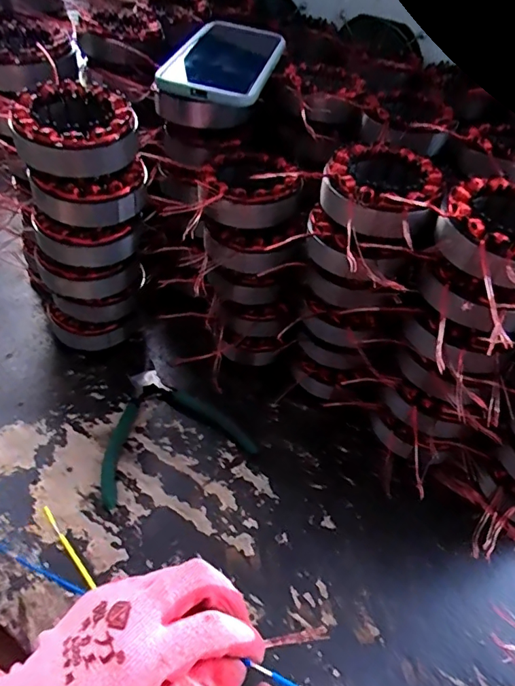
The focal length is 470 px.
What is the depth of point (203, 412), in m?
0.43
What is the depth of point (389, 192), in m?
0.33
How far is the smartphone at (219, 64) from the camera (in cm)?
42.9
